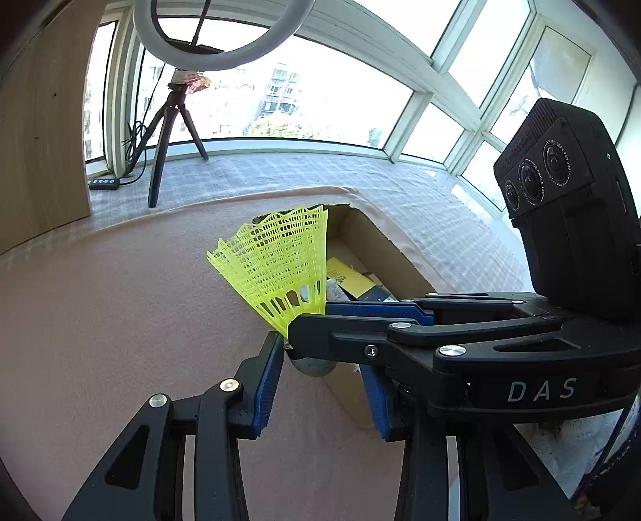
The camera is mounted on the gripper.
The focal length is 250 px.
shuttlecock in frame ... Y
the spot at (x=317, y=172) vs the spot at (x=311, y=391) farther ... spot at (x=317, y=172)
